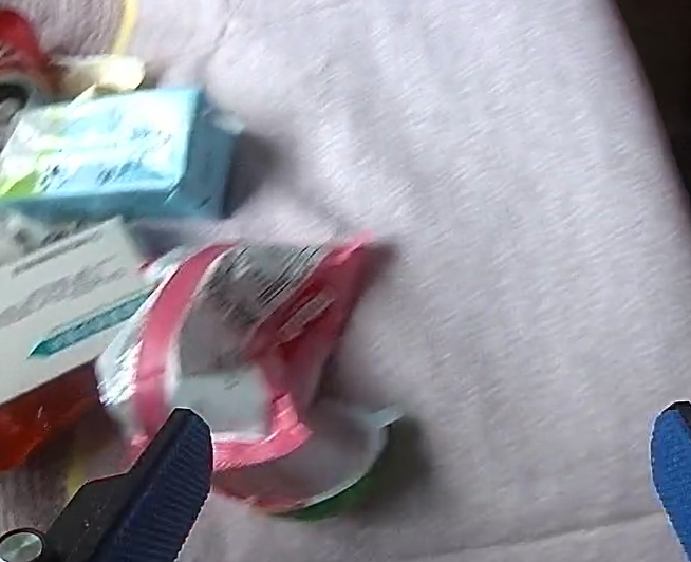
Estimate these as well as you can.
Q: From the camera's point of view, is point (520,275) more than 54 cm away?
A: No.
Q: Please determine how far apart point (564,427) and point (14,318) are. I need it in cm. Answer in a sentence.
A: The distance from point (564,427) to point (14,318) is 20.3 cm.
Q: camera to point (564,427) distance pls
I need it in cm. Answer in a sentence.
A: Measured from the camera, point (564,427) is 20.2 cm away.
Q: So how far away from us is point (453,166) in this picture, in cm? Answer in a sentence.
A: Along the camera's viewing axis, point (453,166) is 25.1 cm out.
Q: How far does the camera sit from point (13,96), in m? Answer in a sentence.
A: The range from the camera to point (13,96) is 0.312 m.
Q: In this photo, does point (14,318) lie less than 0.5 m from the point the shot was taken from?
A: Yes.
